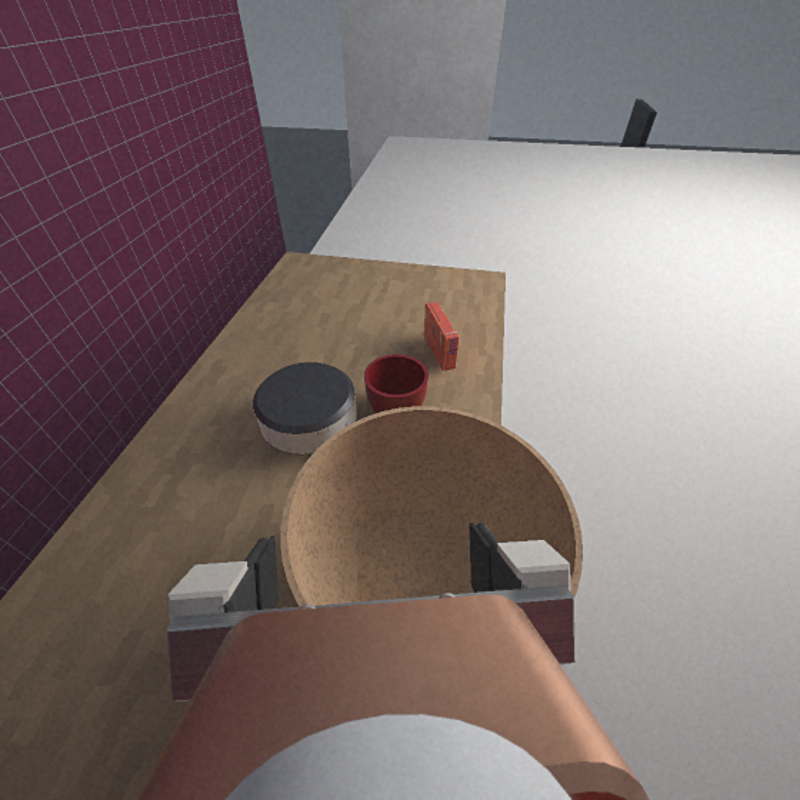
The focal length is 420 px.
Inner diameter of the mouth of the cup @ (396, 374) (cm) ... 4.9
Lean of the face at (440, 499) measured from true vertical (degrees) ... 42
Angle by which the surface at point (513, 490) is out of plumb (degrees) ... 17
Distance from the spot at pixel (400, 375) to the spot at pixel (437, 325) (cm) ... 6.5
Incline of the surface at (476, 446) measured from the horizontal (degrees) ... 82
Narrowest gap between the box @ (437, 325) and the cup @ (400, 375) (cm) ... 4.1
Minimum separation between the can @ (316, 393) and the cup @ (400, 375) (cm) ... 0.9
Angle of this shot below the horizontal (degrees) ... 45
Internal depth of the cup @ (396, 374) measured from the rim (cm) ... 3.7
